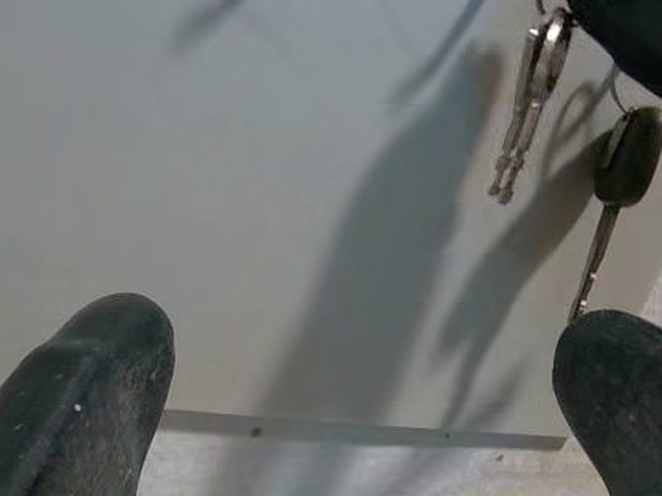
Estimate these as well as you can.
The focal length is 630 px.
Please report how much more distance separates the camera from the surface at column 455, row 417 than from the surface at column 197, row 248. 6.4 cm
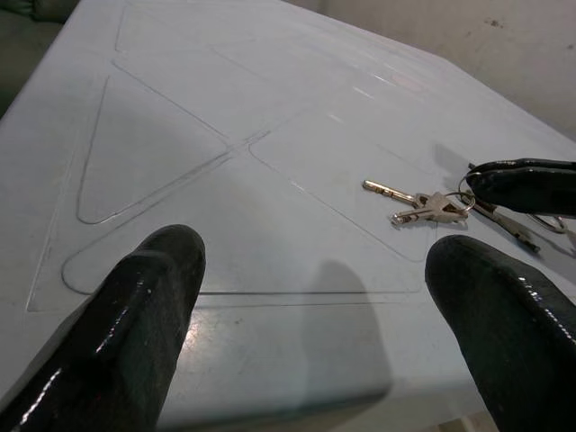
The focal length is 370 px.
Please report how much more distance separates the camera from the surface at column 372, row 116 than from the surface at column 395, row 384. 21.1 cm
